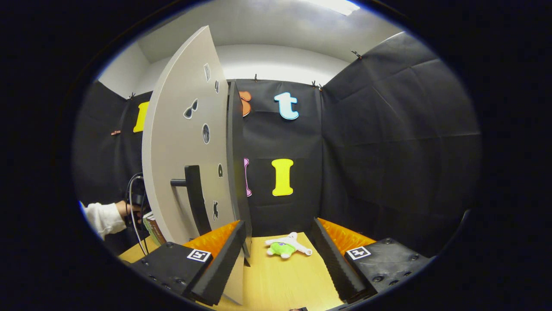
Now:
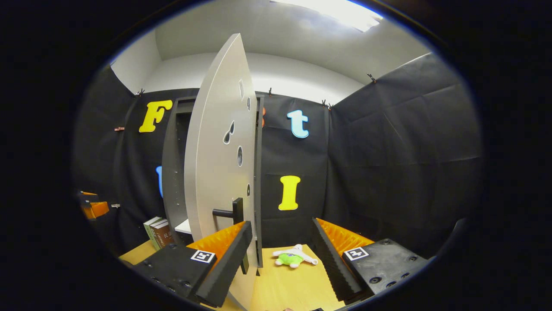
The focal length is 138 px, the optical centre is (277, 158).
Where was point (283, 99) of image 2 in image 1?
[270, 83]
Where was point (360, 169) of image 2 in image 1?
[355, 149]
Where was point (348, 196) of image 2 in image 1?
[345, 179]
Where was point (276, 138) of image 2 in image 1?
[264, 122]
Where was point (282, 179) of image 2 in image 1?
[273, 162]
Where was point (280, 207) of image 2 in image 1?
[274, 193]
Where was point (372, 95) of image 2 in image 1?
[359, 71]
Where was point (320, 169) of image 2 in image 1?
[314, 152]
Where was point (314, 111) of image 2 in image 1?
[304, 92]
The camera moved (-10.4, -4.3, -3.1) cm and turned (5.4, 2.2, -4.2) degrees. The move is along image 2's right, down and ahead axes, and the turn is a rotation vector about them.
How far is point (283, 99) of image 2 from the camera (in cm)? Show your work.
In image 1: (270, 83)
Lens distortion: too large to triangulate
Depth by eye: about 108.8 cm
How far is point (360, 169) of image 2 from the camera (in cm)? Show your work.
In image 1: (355, 149)
Lens distortion: too large to triangulate
Depth by eye: about 79.4 cm
